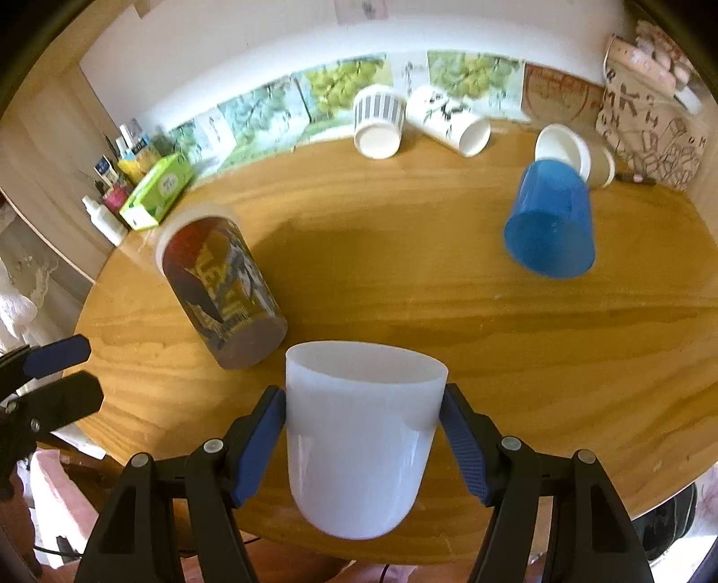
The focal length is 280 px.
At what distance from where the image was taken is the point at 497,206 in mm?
218

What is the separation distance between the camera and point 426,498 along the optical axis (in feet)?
0.438

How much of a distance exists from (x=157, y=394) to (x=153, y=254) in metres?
0.217

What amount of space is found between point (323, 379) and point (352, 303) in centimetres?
12.4

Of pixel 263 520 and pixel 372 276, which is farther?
pixel 372 276

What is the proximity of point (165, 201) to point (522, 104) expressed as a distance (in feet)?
1.967

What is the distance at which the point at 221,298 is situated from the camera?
5.92 inches

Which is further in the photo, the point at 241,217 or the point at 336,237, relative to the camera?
the point at 241,217

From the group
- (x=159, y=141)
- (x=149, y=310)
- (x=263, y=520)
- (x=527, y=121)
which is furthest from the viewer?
(x=159, y=141)

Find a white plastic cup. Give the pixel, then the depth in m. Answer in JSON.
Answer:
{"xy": [359, 435], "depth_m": 0.080}

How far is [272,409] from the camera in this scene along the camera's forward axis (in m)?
0.090

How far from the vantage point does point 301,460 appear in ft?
0.295

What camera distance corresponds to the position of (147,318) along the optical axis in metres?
0.248

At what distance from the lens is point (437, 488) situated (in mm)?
135

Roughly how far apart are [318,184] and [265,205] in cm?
6.4

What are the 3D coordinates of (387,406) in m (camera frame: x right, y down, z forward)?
(0.007, 0.027, 0.079)

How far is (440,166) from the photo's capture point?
256 mm

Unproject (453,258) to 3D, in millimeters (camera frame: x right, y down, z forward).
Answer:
(69, -43, 201)
